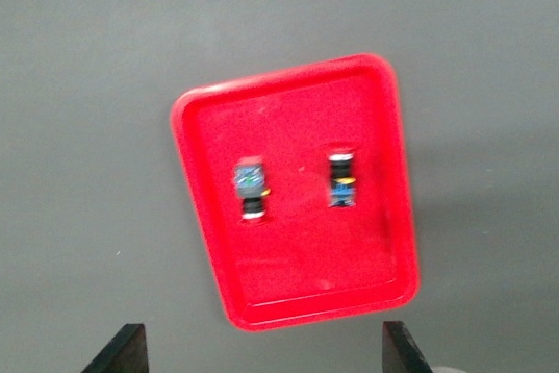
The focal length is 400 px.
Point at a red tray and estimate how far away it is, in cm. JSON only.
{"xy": [298, 118], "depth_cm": 50.1}
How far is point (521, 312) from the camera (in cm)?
58.1
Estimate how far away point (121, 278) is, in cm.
57.0
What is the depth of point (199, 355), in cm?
60.7
